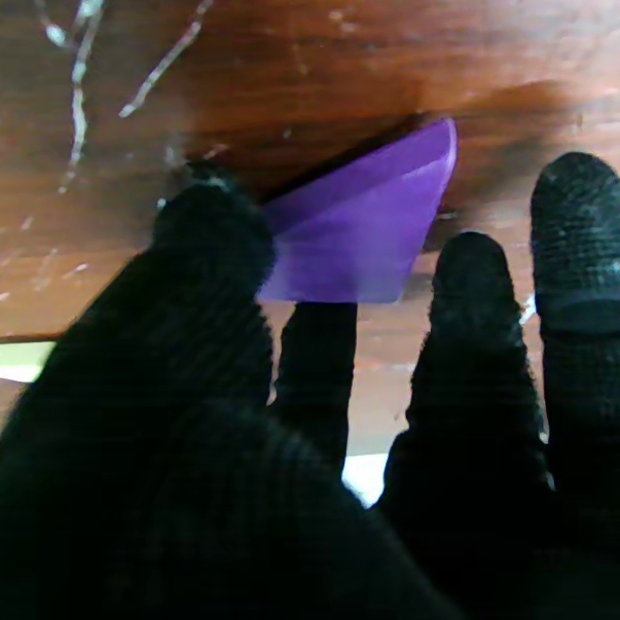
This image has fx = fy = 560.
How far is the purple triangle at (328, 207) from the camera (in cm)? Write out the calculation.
Real size ≈ 3.4 cm
Edge pixels: (266, 205), (435, 213)
Size in pixels = √((435 − 266)² + (213 − 205)²) = 169 px
Depth = focal length × real size / size in pixels = 560 × 3.4 / 169 = 11.3 cm
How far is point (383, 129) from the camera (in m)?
0.105
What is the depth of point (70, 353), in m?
0.075
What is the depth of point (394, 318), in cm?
19.2
